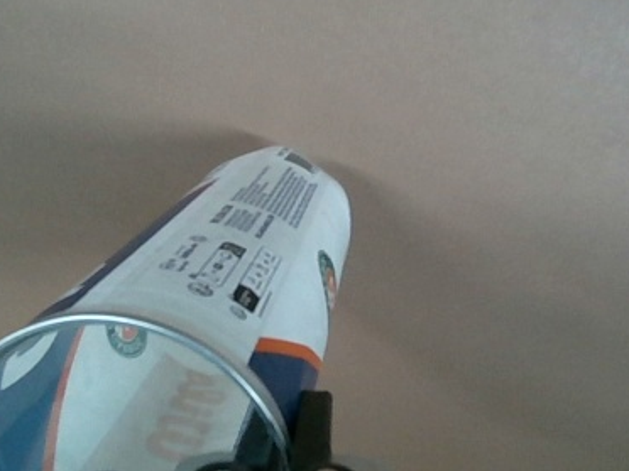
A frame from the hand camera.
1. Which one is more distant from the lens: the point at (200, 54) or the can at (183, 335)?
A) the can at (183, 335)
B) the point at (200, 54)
B
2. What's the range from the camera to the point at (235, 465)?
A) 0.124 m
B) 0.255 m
A
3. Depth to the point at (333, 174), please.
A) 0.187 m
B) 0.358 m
B
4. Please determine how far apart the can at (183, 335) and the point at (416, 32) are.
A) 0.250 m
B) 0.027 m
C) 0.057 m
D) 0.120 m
A
